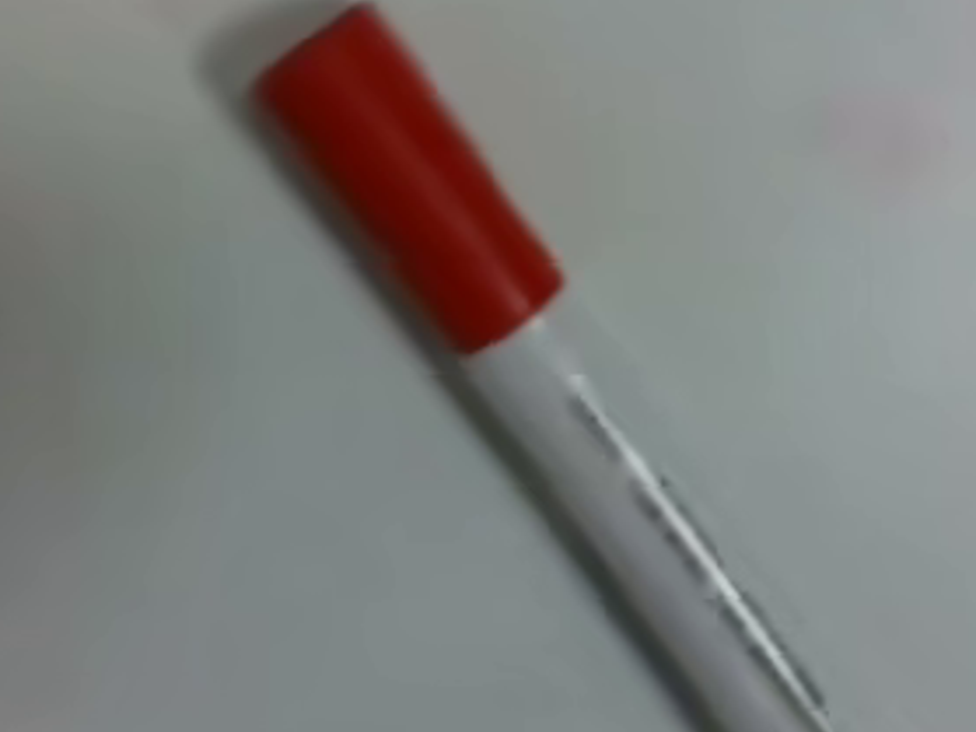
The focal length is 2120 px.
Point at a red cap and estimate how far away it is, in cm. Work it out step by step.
Pixel: (348, 92)
Endpoints: (305, 39), (524, 321)
Size in the image = √((524 - 305)² + (321 - 39)²) = 357 px
True size ≈ 4.1 cm
Distance from the camera = focal length · true size / size in the image = 2120 · 4.1 / 357 = 24.3 cm
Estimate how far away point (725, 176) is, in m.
0.261
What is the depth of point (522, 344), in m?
0.248
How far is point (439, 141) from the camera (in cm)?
24.3
